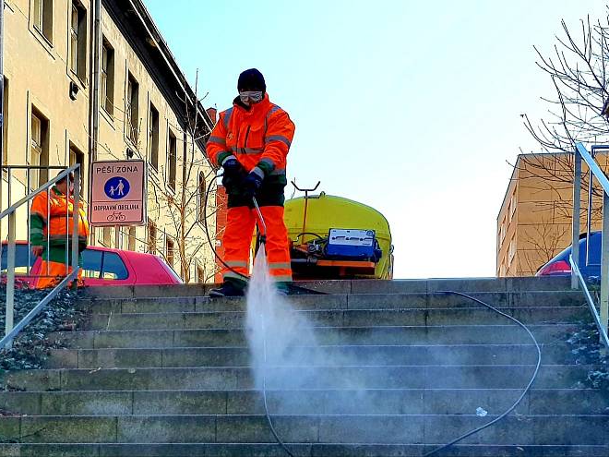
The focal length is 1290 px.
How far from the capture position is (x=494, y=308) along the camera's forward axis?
29.8 ft

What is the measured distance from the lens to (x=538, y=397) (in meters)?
7.60

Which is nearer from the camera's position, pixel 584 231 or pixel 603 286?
pixel 603 286

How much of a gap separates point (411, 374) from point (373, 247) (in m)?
7.46

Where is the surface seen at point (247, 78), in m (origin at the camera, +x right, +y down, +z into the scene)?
(-0.46, -1.21, 10.40)

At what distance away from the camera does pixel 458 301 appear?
30.9 feet

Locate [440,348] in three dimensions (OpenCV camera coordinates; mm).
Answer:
(891, 785, 8460)

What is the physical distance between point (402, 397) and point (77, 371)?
2164 mm

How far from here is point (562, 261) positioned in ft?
45.2

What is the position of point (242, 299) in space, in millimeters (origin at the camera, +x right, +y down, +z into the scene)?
(-467, 532, 9658)

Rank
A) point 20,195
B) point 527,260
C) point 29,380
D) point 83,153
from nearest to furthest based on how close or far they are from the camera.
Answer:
point 29,380
point 20,195
point 83,153
point 527,260

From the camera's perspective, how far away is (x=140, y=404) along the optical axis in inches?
309

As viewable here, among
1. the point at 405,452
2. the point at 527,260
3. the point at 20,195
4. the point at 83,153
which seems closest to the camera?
the point at 405,452

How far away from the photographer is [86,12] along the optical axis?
97.0ft

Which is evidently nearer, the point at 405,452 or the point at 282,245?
the point at 405,452

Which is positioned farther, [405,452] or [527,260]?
[527,260]

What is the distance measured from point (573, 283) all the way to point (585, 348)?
1.39 metres

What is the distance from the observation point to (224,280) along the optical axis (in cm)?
1005

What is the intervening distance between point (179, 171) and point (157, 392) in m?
32.5

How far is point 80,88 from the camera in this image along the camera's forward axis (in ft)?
95.0

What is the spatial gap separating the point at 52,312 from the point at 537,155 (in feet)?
43.0

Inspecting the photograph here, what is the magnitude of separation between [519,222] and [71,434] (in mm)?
62702

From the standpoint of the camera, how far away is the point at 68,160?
2778 cm
